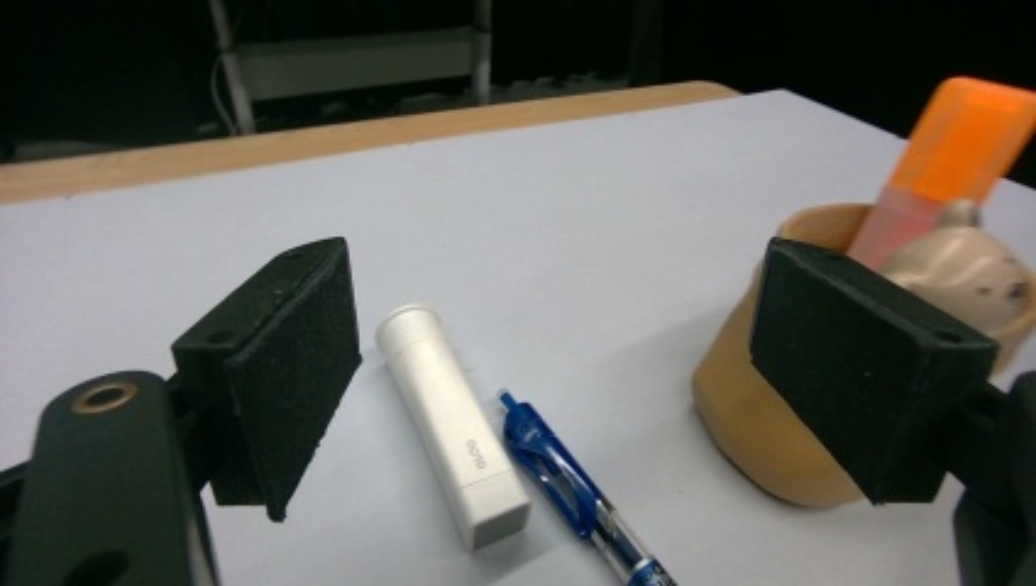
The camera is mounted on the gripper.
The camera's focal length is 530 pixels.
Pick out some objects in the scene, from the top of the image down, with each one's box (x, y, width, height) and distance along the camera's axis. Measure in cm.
1. orange highlighter: [848, 78, 188, 193]; 15.6 cm
2. beige animal figurine: [880, 200, 156, 152]; 11.7 cm
3. tan cup: [691, 203, 345, 305]; 17.5 cm
4. white rectangular stick device: [376, 305, 154, 244]; 15.3 cm
5. blue pen: [501, 391, 173, 195]; 18.0 cm

